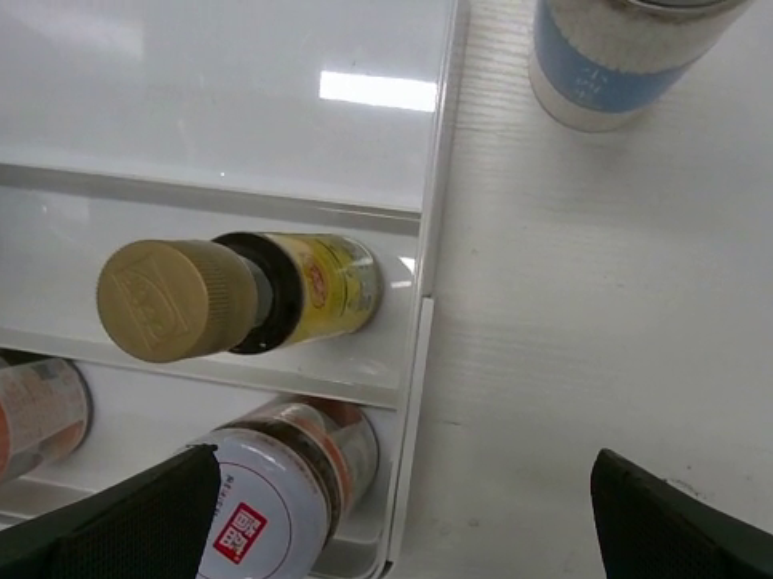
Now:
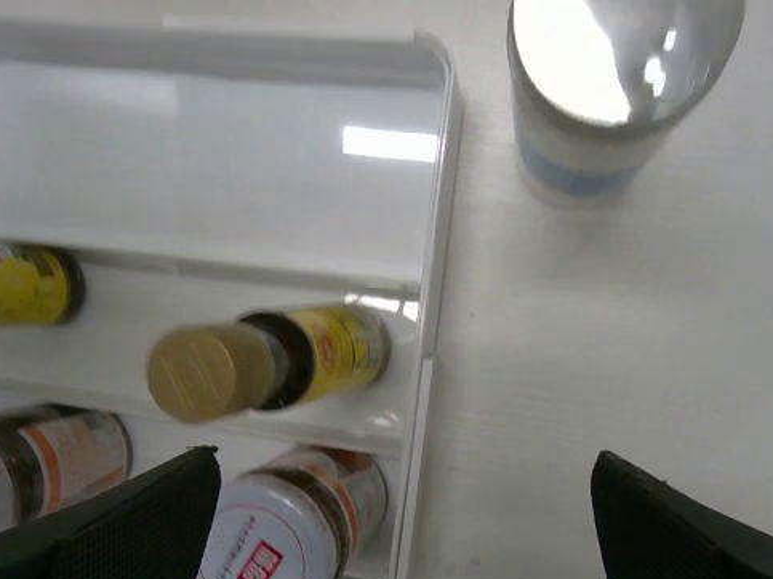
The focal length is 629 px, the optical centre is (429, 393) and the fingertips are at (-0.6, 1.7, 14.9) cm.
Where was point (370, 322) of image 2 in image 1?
[361, 256]
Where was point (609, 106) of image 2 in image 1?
out of view
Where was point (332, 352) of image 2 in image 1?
[322, 285]
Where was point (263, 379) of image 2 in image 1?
[243, 312]
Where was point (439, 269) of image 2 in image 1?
[440, 199]
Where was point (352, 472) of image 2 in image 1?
[342, 426]
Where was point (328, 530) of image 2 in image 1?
[318, 491]
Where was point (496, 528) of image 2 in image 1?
[498, 489]
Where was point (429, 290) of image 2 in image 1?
[430, 222]
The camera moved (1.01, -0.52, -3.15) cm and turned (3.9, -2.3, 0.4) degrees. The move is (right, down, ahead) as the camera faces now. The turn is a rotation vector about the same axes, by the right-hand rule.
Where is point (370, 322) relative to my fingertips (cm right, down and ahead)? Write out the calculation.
Match in image 1: (361, 256)
Lens distortion: small
Without the rotation = (361, 256) rotated by (-3.9, 2.3, -0.4) degrees = (386, 301)
Disparity in y = 301 - 322 = -21 px
Pixels from centre = 301 - 393 = -92 px
Depth = (focal length · move down - pixels from centre · move ahead) / disparity = (629 · (-0.52) - (-92) · (-3.15)) / (-21) = (-327.08 - 289.8) / (-21) = -616.88 / (-21) = 29.4 cm
Right of the camera = (x - centre x) · depth / focal length = (370 - 429) · 29.4 / 629 = -2.8 cm
Down from the camera = (y - centre y) · depth / focal length = (322 - 393) · 29.4 / 629 = -3.3 cm
Offset = (right, down, depth) - fingertips = (-2.8, -3.3, 29.4) - (-0.6, 1.7, 14.9) = (-2.2, -5.0, 14.5) cm
Would closing now pinch that exact spot? no
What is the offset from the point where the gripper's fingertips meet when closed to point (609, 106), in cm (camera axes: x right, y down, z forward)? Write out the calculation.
Match in image 1: out of view, so can't triangulate
Depth ≈ 15.9 cm
Right of the camera = (x - centre x) · depth / focal length = (609 - 429) · 15.9 / 629 = 4.6 cm
Down from the camera = (y - centre y) · depth / focal length = (106 - 393) · 15.9 / 629 = -7.3 cm
Offset = (right, down, depth) - fingertips = (4.6, -7.3, 15.9) - (-0.6, 1.7, 14.9) = (5.2, -9.0, 1.0) cm
Would closing now pinch that exact spot? no
